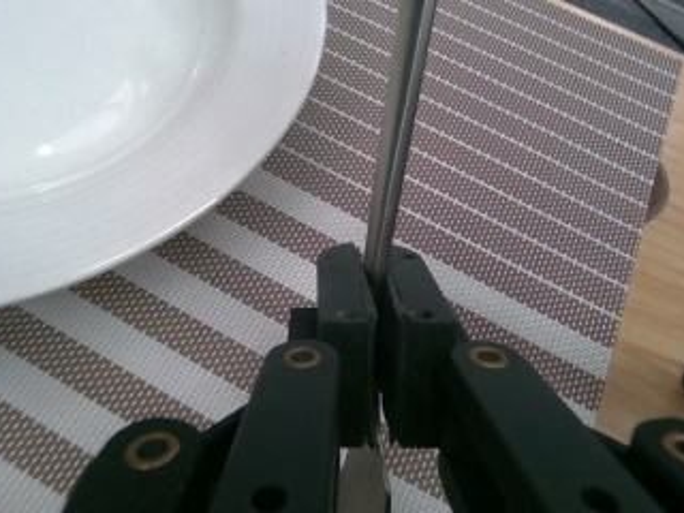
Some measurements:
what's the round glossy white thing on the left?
It's a white plate, only partly in frame.
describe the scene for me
A black gripper is holding a thin metal rod or utensil handle over a striped, woven placemat. A white plate sits on the left, partly out of frame. Some light wood surface shows along the right side.
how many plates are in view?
Just one.
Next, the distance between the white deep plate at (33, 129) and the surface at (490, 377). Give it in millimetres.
About 163 millimetres, straight-line.
